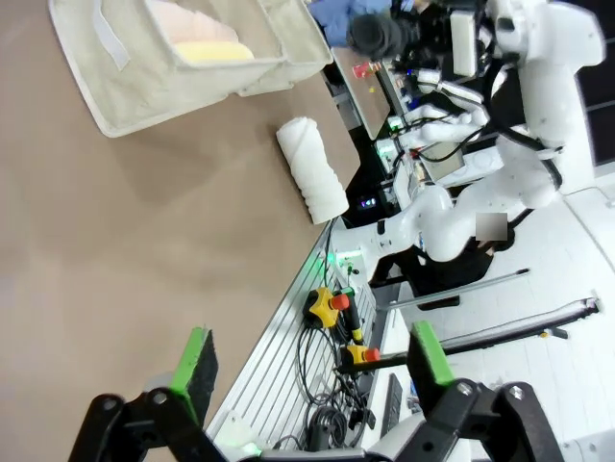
Prompt: From the point at 574,210, how far is the point at 206,265? Use m. Number only.
Response: 4.537

Prompt: Check: the point at 304,368 nearer than 1 m to camera?
Response: yes

Prompt: Need depth of the point at 206,265 from the camera. Use m. Number only.
Response: 0.427

Prompt: What depth does the camera see the point at 206,126 at? Use m. Number only.
Response: 0.492

Prompt: Which is farther away in this picture, the point at 262,181 or the point at 588,265?
Response: point at 588,265

Prompt: Taking the point at 420,148 as the closer one, how much farther is the point at 574,210? Use m. Number only.
Response: 1.202

Prompt: How far off is the point at 304,368 from the point at 262,181? Use m. Number only.
Response: 0.448

